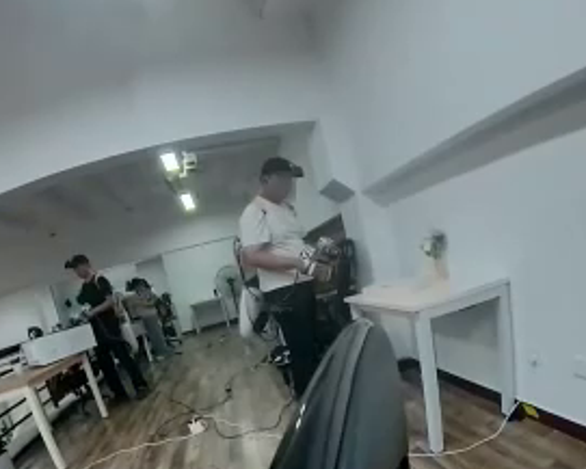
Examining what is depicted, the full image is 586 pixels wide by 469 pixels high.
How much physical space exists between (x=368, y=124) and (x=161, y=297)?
5095 millimetres

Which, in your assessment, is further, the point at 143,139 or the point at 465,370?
the point at 143,139

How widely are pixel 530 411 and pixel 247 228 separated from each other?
1985mm

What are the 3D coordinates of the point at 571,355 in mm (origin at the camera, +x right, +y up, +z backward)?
(1254, -470, -1102)

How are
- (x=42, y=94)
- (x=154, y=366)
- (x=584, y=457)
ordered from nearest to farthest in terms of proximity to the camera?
(x=584, y=457), (x=42, y=94), (x=154, y=366)

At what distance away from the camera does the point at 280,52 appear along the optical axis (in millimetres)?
2762

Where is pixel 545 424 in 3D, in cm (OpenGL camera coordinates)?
(130.8, -89.8, -119.5)

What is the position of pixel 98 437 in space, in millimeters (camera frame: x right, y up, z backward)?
(-1867, -1783, -2388)

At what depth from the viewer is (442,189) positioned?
1.904 m

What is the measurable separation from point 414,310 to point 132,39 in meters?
2.963

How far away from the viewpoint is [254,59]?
270.5 cm

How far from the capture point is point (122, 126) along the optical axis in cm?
242.0

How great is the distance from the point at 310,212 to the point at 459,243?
7.681 ft

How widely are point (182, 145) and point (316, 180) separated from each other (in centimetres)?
115.7

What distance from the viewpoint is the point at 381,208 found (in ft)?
8.567

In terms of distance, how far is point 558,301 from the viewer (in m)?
1.185

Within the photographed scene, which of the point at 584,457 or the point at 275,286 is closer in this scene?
the point at 584,457

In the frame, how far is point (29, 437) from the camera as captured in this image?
243.7 cm

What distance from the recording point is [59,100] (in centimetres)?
234.9

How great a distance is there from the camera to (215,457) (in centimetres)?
173.0

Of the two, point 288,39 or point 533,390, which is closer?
point 533,390

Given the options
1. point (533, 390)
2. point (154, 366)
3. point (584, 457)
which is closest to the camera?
point (584, 457)

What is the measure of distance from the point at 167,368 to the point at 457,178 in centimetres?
472.8
